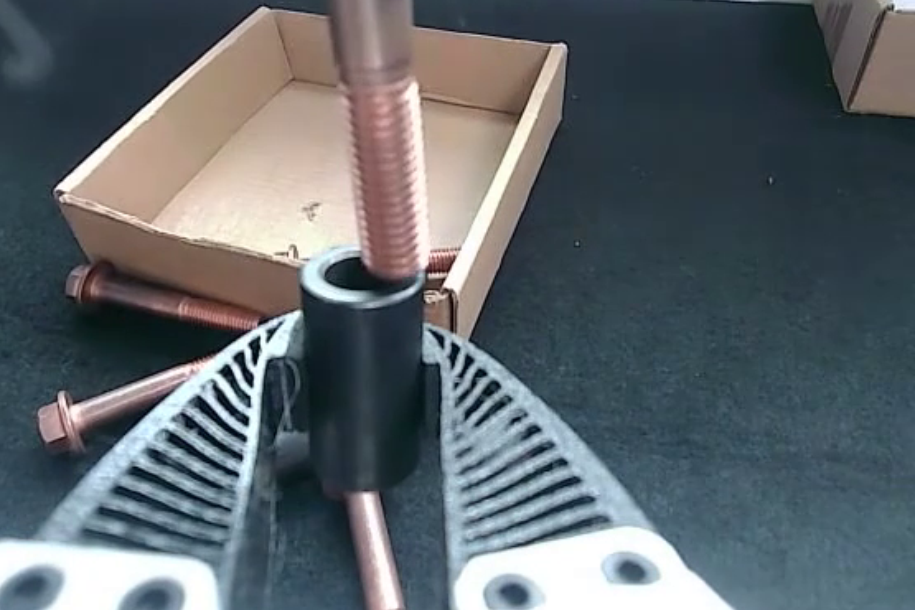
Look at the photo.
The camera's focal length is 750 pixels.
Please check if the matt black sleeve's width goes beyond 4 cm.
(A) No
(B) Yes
A
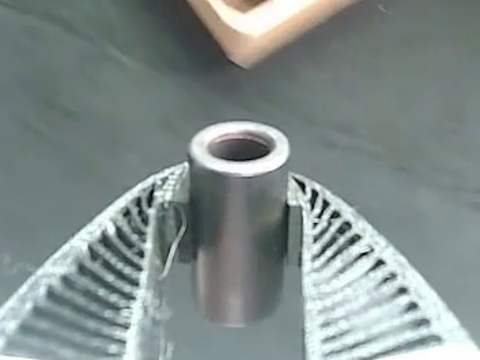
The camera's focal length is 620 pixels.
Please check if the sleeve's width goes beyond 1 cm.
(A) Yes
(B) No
A
